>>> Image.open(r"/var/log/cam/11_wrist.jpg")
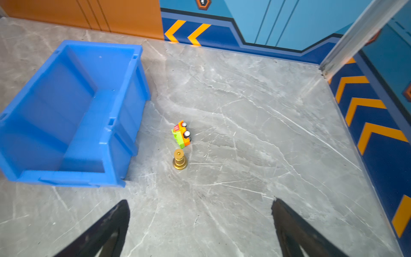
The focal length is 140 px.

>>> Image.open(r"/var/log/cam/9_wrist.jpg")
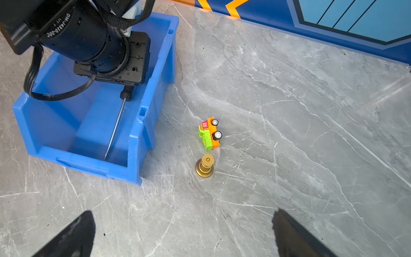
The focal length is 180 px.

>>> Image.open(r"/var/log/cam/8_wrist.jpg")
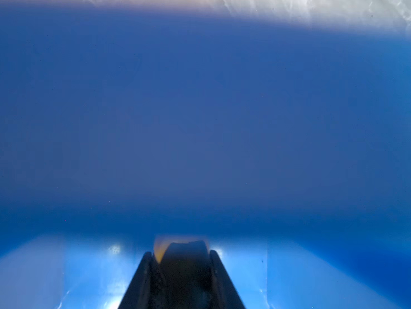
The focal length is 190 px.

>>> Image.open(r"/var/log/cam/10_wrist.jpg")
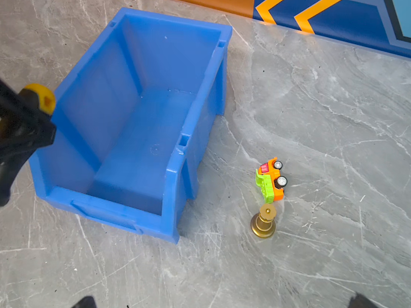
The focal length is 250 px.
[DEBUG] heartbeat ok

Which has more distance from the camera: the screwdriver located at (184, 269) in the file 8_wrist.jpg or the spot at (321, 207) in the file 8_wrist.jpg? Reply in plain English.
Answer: The spot at (321, 207) in the file 8_wrist.jpg is deeper.
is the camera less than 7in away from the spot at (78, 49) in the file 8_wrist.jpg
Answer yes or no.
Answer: yes
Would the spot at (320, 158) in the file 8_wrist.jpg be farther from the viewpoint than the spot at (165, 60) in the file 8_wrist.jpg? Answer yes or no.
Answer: yes
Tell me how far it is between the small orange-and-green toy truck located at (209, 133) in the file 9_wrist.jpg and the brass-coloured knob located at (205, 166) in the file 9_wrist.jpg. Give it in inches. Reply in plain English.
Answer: They're about 2.3in apart.
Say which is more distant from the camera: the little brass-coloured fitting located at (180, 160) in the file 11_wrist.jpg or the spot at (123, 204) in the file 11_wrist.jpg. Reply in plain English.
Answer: The little brass-coloured fitting located at (180, 160) in the file 11_wrist.jpg lies farther out.
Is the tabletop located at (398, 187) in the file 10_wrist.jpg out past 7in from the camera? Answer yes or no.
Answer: yes
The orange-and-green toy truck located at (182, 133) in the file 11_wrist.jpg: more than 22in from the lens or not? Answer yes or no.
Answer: no
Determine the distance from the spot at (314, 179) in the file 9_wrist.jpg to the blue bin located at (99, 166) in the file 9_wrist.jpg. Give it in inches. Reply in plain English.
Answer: About 13.1in.
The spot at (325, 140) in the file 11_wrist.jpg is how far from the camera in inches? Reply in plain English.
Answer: Approximately 13.4in.
